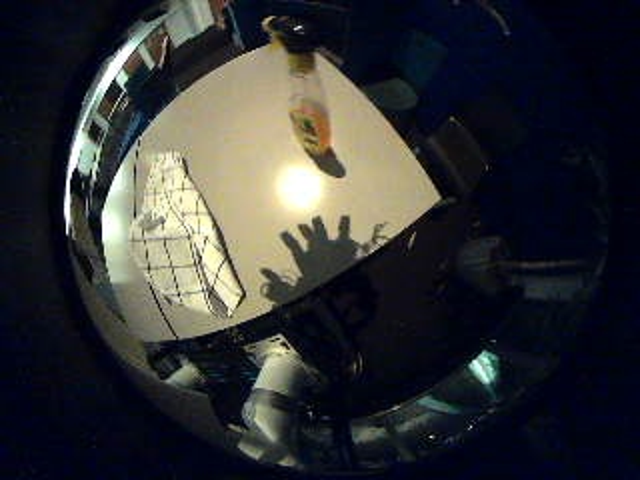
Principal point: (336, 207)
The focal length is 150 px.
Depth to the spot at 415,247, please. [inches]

Somewhere near 46.2 inches.

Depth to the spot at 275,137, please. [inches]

Somewhere near 11.9 inches.

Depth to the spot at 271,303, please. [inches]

Somewhere near 9.3 inches.

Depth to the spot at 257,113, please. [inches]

Somewhere near 12.3 inches.

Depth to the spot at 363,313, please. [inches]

Somewhere near 40.0 inches.

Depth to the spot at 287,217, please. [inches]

Somewhere near 10.7 inches.

